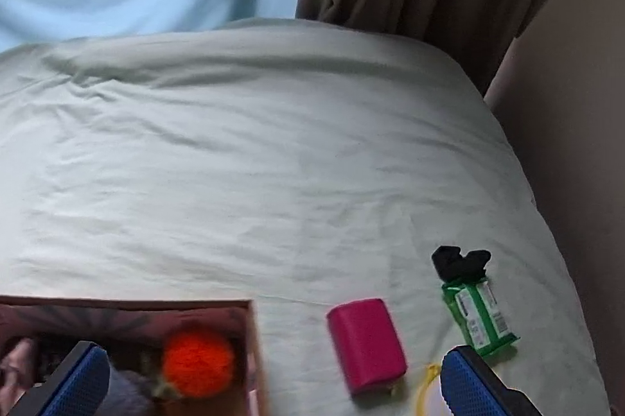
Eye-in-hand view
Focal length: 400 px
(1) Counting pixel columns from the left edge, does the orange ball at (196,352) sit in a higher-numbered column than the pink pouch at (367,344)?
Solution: no
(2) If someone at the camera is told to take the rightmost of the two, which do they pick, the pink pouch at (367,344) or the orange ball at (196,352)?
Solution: the pink pouch
